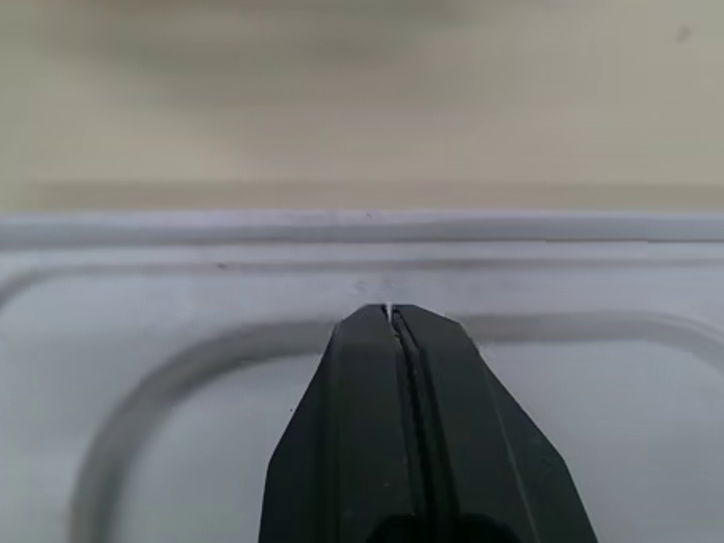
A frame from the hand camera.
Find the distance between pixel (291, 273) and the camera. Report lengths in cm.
11.3 cm
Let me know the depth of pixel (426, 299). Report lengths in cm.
11.4 cm
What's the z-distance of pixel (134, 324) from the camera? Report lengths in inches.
4.1 in
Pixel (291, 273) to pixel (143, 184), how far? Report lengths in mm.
40 mm
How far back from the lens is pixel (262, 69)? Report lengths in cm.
15.2 cm
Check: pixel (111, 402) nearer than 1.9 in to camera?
no
